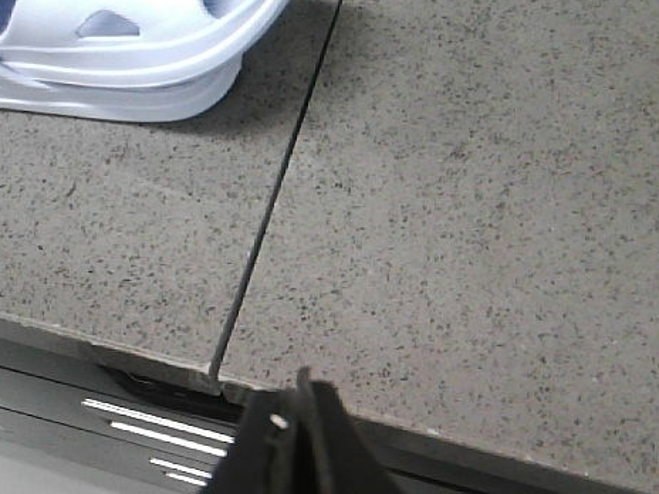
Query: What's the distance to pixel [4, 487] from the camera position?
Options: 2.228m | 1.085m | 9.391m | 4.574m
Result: 1.085m
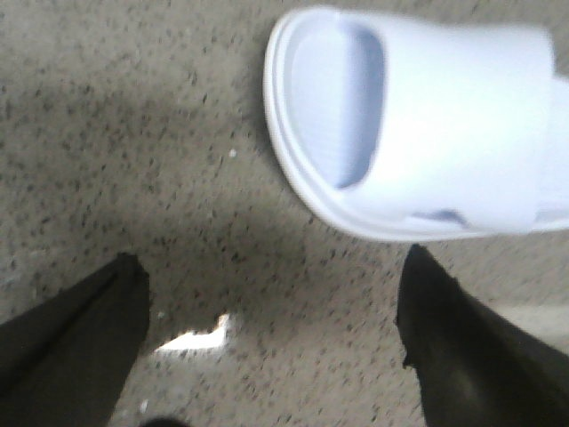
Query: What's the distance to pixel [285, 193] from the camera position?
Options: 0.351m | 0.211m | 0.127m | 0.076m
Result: 0.211m
